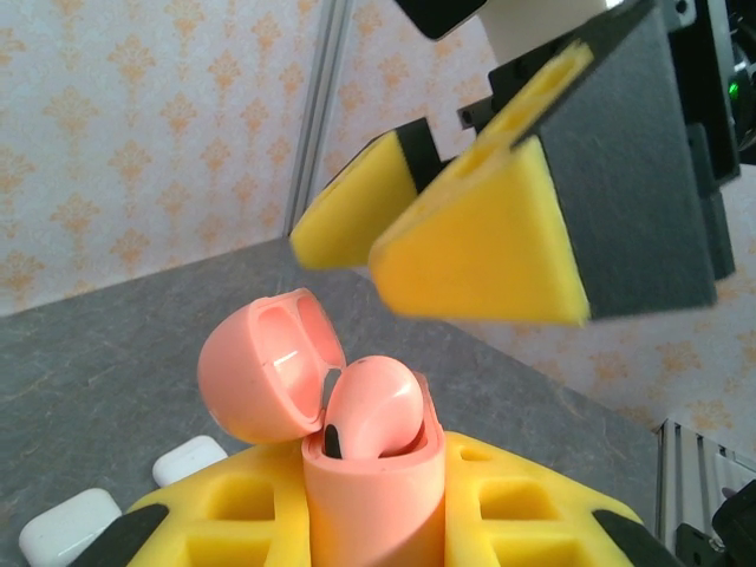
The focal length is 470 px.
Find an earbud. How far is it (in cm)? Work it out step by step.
Location: (373, 412)
Endpoints: (327, 407), (422, 407)
Size in pixels = 422 - 327 = 95 px
Real size ≈ 1.4 cm
Depth = focal length · real size / size in pixels = 470 · 1.4 / 95 = 6.9 cm
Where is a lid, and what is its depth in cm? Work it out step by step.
Location: (266, 360)
Endpoints: (245, 307), (298, 437)
Size in pixels = √((298 - 245)² + (437 - 307)²) = 140 px
Real size ≈ 2.0 cm
Depth = focal length · real size / size in pixels = 470 · 2.0 / 140 = 6.7 cm
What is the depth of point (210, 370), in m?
0.064
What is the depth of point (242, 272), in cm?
74.8
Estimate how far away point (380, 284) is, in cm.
9.5
